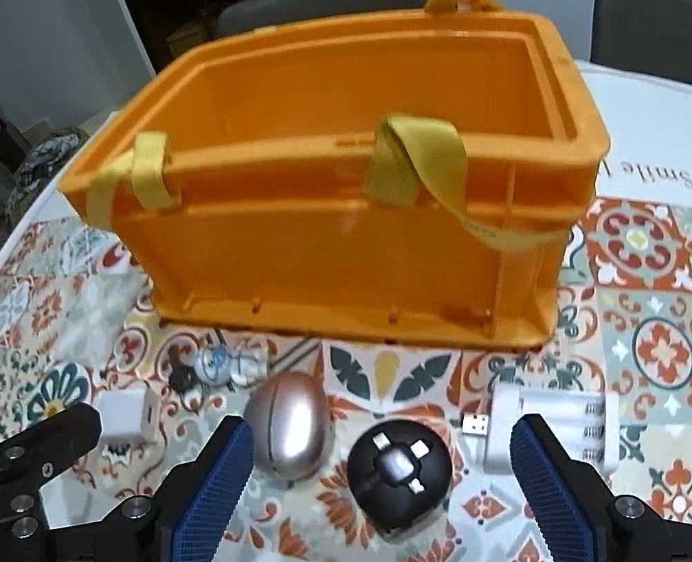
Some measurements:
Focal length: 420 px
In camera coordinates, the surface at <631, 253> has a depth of 27.0 centimeters.
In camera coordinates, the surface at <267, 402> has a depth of 22.8 centimeters.
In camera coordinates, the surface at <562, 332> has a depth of 24.5 centimeters.
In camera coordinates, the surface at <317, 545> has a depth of 19.8 centimeters.
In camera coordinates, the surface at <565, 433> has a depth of 19.9 centimeters.
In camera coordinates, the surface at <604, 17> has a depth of 42.4 centimeters.
